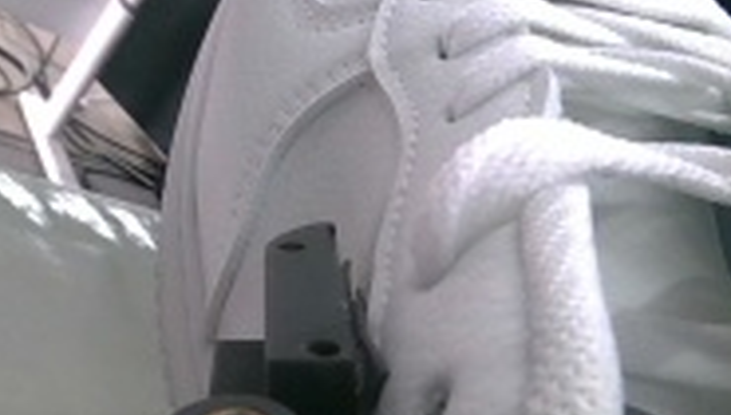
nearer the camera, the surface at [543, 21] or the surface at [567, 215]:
the surface at [567, 215]
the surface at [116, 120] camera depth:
88 inches
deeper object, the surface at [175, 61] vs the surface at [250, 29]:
the surface at [175, 61]
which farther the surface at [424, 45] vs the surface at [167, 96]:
the surface at [167, 96]
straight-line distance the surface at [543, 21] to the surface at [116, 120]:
88 inches
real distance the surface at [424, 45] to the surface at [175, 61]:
75 inches
